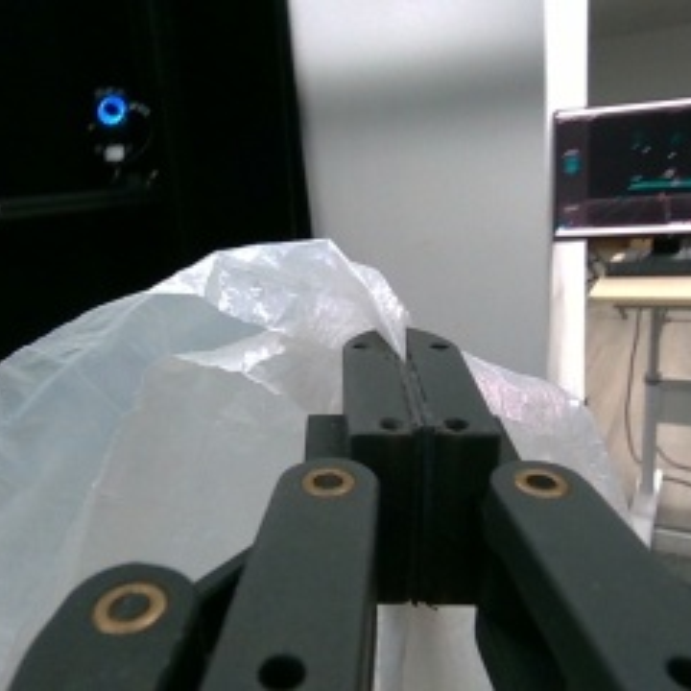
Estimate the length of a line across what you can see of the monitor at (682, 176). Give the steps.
Real size: about 34.0 cm
Edges: (680, 100), (685, 233)
Apparent size = sqrt((685 - 680)^2 + (233 - 100)^2) = 133 px
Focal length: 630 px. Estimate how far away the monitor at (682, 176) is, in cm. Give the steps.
Distance from the camera = focal length * real size / apparent size = 630 * 34.0 / 133 = 161.1 cm
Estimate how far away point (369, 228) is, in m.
1.973
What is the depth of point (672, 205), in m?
1.669
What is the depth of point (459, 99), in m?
1.751
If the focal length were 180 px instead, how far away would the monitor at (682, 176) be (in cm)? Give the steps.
Distance from the camera = focal length * real size / apparent size = 180 * 34.0 / 133 = 46.0 cm
